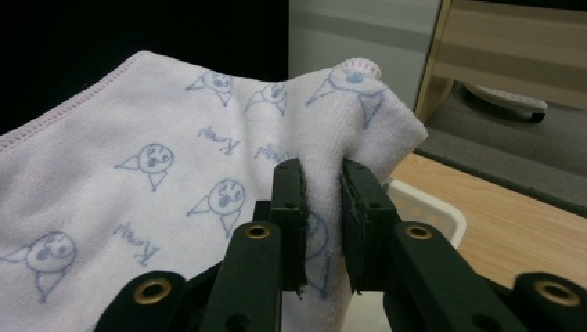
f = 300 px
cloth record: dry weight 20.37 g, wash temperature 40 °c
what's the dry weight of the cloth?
the cloth's dry weight is 20.37 g.
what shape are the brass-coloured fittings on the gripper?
round, like little rings
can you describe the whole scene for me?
a dark two-fingered gripper is pinching a pale cloth printed with blue cartoon faces and lettering. behind it there's part of a white basket on a light wood surface. the background has a big black area on the left and a grey panel further right.
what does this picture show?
a black gripper holding up a soft, pale cloth with a blue cartoon print above a wooden surface.
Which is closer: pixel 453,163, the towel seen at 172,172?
the towel seen at 172,172
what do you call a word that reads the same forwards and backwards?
it's called a palindrome.
